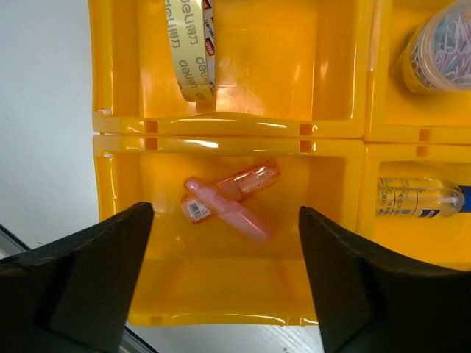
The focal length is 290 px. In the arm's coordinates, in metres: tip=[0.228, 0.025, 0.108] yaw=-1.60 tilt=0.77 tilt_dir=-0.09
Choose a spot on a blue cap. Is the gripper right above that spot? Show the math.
Blue cap: pixel (466, 189)
Going straight down, the gripper lands at: (222, 187)
Error right in the picture: about 0.196 m
Error up in the picture: about 0.001 m
Picture right, in the arm's axes = (cos(yaw), sin(yaw)) = (cos(-1.60), sin(-1.60)) = (-0.029, -1.000)
Picture up, in the arm's axes = (-sin(yaw), cos(yaw)) = (1.000, -0.029)
Move = error right * picture right + error up * picture up = 0.196 * (-0.029, -1.000) + 0.001 * (1.000, -0.029) = (-0.005, -0.196) m
Target = tip + move = (0.228, 0.025) + (-0.005, -0.196) = (0.223, -0.171) m
Distance to move = sqrt((-0.005)^2 + (-0.196)^2) = 0.196 m
Lined up (within 0.02 m)? 0.196 >= 0.02, so no
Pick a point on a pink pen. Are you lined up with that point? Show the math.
Pink pen: pixel (228, 209)
Going straight down, the gripper lands at: (222, 187)
Error right in the picture: about 0.005 m
Error up in the picture: about -0.016 m
Picture right, in the arm's axes = (cos(yaw), sin(yaw)) = (cos(-1.60), sin(-1.60)) = (-0.029, -1.000)
Picture up, in the arm's axes = (-sin(yaw), cos(yaw)) = (1.000, -0.029)
Move = error right * picture right + error up * picture up = 0.005 * (-0.029, -1.000) + (-0.016) * (1.000, -0.029) = (-0.016, -0.005) m
Target = tip + move = (0.228, 0.025) + (-0.016, -0.005) = (0.212, 0.020) m
Distance to move = sqrt((-0.016)^2 + (-0.005)^2) = 0.017 m
Lined up (within 0.02 m)? 0.017 < 0.02, so yes
